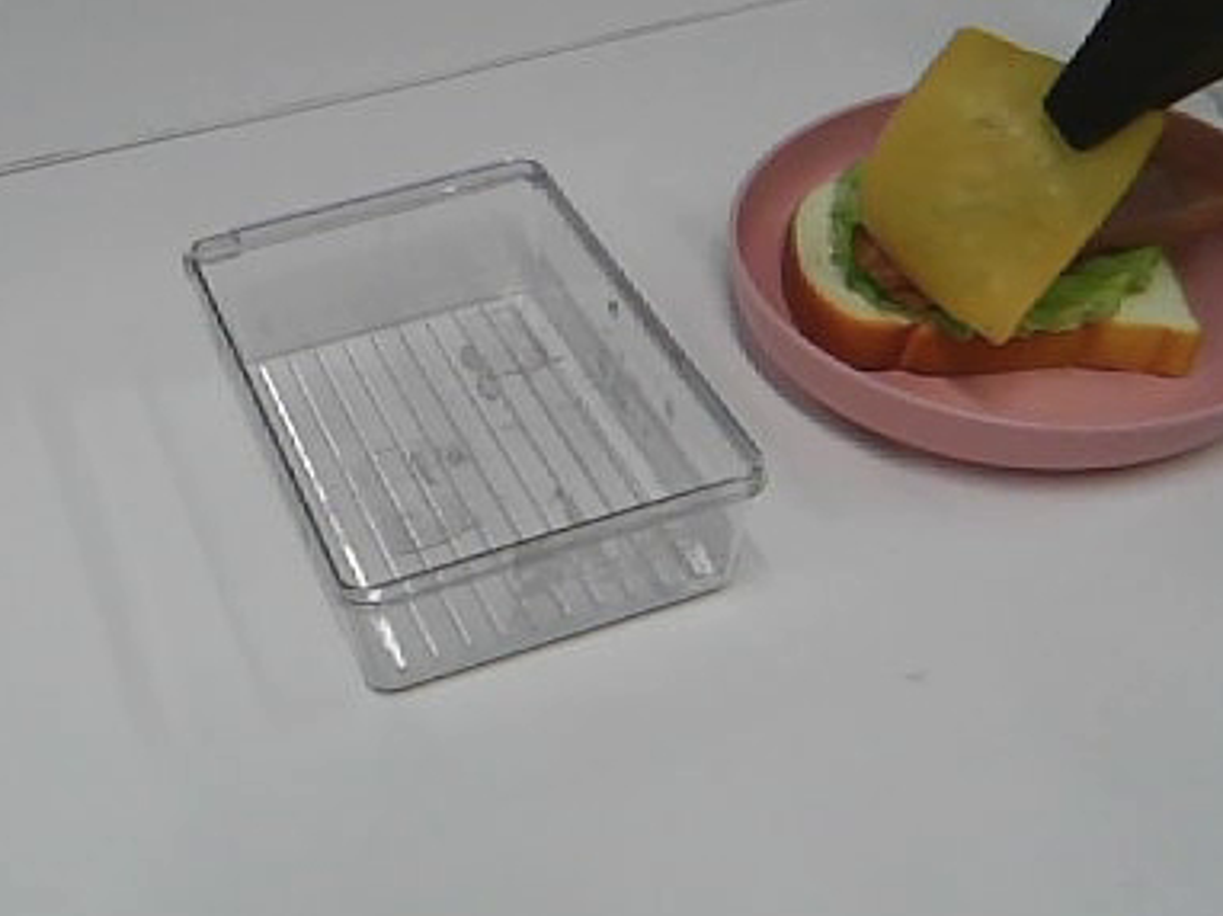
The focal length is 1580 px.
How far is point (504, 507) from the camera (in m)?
0.528
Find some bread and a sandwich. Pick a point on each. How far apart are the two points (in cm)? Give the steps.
Bread: at (1154, 334), depth ≈ 54.0 cm
Sandwich: at (978, 248), depth ≈ 52.3 cm
Offset across the image ≈ 6.9 cm
Depth offset = 54.0 - 52.3 = 1.7 cm
Straight-line distance = sqrt(offset across the image^2 + depth offset^2) = sqrt(6.9^2 + 1.7^2) = 7.1 cm
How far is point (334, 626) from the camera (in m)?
0.495
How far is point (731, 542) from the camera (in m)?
0.482
